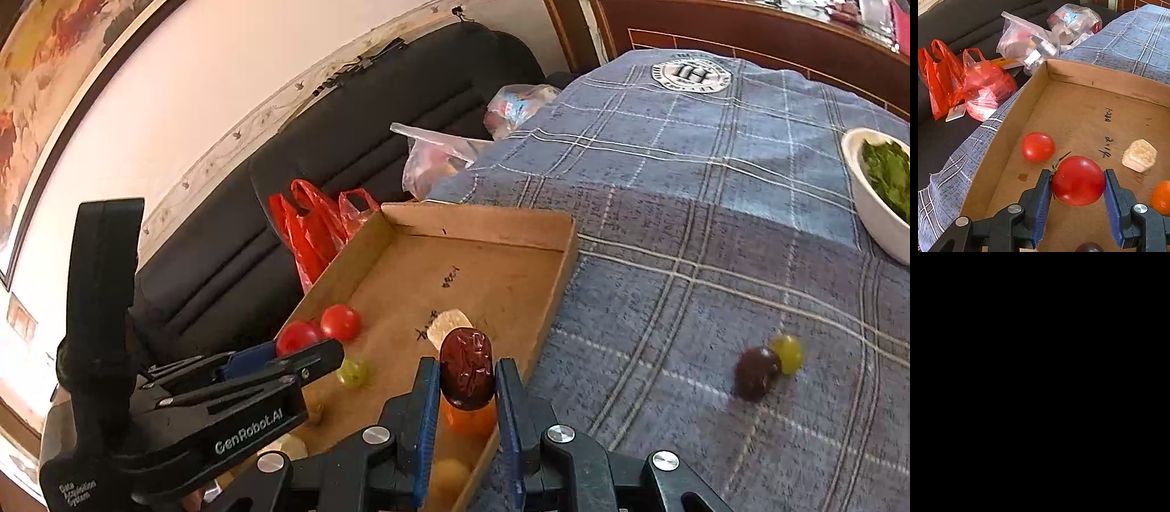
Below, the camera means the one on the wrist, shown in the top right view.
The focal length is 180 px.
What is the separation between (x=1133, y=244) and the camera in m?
0.060

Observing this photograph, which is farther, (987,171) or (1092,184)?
(987,171)

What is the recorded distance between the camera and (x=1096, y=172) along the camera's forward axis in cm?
10.4

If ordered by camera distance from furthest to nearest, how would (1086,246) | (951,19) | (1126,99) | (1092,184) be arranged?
(951,19) → (1126,99) → (1086,246) → (1092,184)

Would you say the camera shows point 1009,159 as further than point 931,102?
No

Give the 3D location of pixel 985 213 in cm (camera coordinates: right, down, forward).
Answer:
(-6.7, 9.1, 17.2)

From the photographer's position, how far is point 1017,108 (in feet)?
0.700

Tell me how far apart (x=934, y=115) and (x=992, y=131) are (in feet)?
2.372

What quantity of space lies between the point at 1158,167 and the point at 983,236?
19.3cm

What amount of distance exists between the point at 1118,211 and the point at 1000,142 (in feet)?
0.476

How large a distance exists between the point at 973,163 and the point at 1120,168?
173 mm

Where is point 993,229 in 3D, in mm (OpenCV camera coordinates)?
(-24, 45, 68)

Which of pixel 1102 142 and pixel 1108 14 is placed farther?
pixel 1108 14

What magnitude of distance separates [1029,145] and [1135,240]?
13.7 cm

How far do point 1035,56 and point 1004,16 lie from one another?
227 mm

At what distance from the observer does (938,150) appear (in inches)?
27.20

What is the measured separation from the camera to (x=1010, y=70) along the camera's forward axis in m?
0.806

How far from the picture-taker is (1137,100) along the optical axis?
232 mm

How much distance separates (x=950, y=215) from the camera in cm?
16.6

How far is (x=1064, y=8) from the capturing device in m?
0.757

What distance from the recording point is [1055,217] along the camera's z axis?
163 mm

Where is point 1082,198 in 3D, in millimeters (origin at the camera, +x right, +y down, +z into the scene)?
(21, 43, 100)

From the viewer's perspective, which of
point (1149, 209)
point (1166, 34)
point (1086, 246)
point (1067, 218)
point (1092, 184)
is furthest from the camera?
point (1166, 34)
